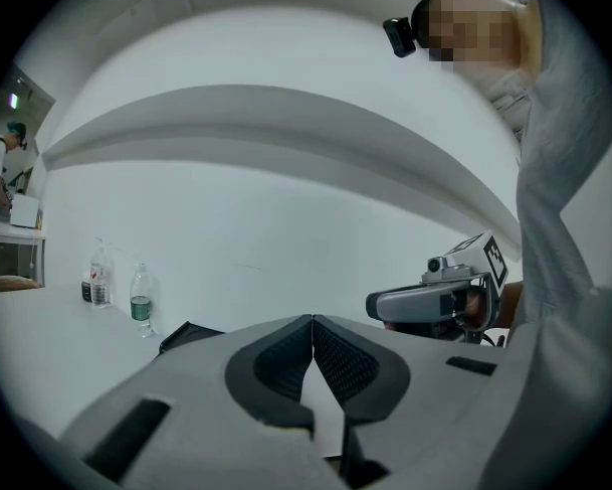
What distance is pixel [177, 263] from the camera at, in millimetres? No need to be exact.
Roughly 360mm

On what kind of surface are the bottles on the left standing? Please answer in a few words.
A plain white surface.

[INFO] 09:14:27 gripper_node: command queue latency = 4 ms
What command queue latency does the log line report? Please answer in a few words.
4 ms

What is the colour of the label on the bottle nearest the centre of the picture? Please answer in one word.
Green

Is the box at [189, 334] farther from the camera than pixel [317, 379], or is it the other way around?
Pixel [317, 379]

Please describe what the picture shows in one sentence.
A wide-angle view past a grey and black gripper shows a white surface with bottles on the left, a person on the right beside a second handheld device bearing a black-and-white marker, and another person in the background at the far left.

